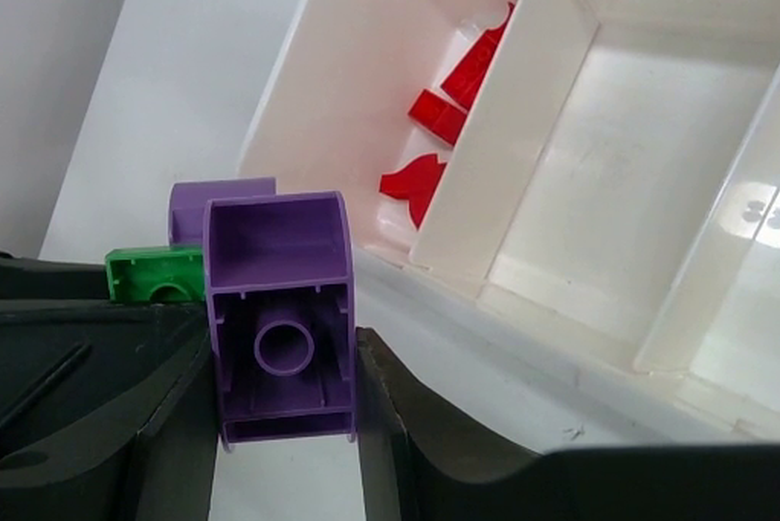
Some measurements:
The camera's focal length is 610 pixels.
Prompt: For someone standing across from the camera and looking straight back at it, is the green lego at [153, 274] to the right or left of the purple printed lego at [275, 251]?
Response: Right.

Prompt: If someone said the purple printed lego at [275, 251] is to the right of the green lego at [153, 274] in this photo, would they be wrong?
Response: No.

